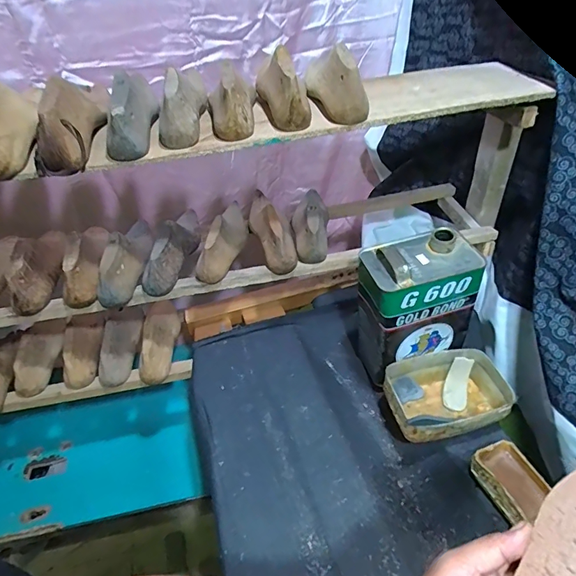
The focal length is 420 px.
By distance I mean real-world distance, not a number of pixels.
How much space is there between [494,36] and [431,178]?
319 millimetres

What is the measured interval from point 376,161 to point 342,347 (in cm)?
57.6

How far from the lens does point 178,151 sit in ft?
1.863

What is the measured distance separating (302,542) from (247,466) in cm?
13.5

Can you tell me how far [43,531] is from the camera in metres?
0.857

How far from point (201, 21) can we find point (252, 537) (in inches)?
39.00

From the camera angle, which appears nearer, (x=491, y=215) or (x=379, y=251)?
(x=379, y=251)

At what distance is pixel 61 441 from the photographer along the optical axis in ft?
3.326

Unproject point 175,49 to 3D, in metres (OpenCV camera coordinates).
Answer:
(-0.250, -0.529, 0.926)

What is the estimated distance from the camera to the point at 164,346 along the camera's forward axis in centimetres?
82.5

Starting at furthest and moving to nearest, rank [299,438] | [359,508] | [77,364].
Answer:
1. [77,364]
2. [299,438]
3. [359,508]

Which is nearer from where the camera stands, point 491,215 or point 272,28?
point 491,215

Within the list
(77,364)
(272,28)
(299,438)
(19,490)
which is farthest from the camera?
(272,28)

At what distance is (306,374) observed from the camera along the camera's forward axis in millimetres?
778

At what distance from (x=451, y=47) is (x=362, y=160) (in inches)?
14.73

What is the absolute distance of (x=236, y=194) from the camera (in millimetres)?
1139

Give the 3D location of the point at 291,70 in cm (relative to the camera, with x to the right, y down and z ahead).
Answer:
(0.5, -29.4, 56.5)

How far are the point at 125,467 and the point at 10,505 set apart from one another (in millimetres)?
236

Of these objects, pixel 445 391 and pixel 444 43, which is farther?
pixel 444 43

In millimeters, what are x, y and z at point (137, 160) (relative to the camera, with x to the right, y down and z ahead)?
(-204, -172, 562)

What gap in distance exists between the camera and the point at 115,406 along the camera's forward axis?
3.548 ft

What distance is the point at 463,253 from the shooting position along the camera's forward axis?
62.8cm

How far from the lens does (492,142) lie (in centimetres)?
76.6
